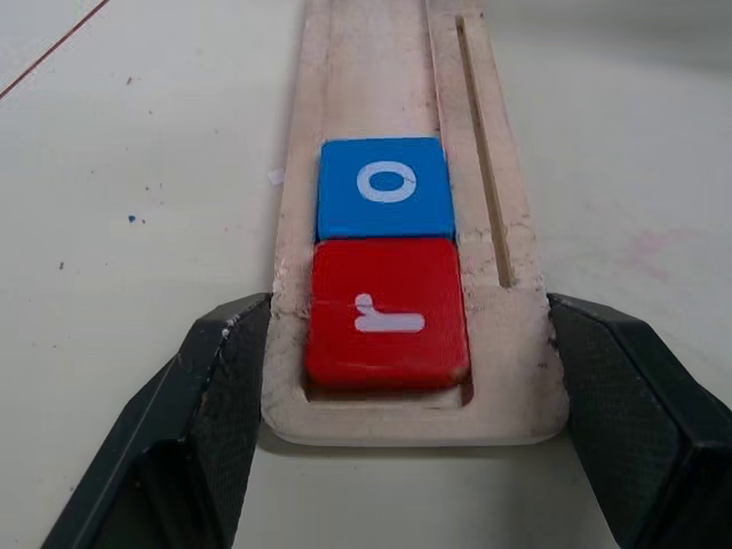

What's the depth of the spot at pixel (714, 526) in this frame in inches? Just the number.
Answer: 2.4
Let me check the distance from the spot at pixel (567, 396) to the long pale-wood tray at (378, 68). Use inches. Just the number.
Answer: 4.2
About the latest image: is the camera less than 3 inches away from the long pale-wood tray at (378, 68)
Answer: no
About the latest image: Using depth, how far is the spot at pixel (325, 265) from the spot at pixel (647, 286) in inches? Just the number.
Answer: 2.7
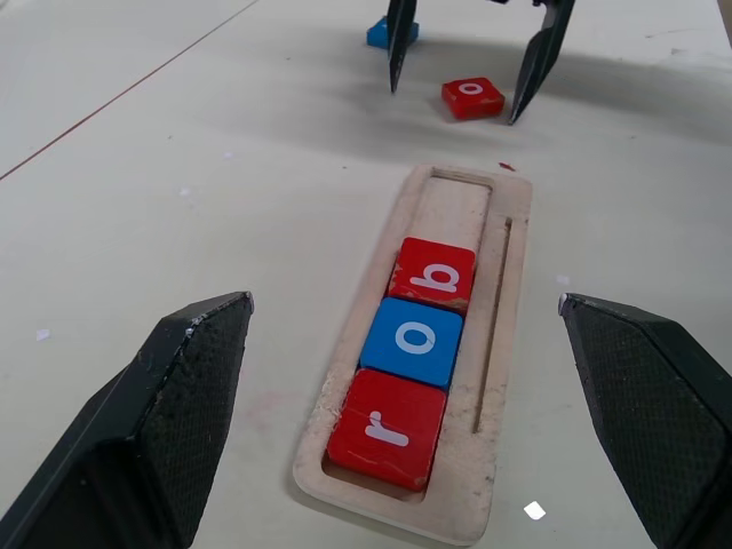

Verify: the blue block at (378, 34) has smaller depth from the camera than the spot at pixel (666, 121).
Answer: no
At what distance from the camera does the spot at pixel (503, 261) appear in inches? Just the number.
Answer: 7.5
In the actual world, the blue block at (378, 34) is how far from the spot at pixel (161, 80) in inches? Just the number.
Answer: 6.0
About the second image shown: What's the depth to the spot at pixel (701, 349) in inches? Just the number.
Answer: 2.8
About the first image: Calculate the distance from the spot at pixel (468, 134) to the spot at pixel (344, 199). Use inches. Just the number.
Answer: 1.6
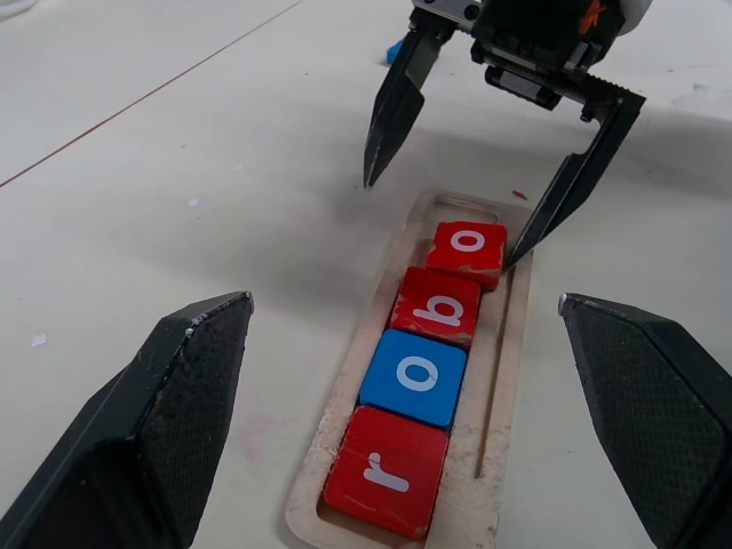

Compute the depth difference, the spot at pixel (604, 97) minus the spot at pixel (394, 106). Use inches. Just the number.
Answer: -1.2
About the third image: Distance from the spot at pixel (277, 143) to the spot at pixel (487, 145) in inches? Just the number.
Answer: 4.8
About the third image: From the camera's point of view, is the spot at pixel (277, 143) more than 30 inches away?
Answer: no
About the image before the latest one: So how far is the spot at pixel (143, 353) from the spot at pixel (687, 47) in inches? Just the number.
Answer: 16.6
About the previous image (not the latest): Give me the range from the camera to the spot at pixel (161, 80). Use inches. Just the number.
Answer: 11.7
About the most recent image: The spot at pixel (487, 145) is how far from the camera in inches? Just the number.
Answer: 10.3
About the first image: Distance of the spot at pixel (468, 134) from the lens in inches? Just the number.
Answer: 4.6
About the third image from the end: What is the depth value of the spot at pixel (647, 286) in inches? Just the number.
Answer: 3.7
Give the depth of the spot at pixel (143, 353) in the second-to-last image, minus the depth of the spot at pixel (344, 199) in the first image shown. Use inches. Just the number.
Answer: -1.2
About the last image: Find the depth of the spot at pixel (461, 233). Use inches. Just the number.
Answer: 7.7
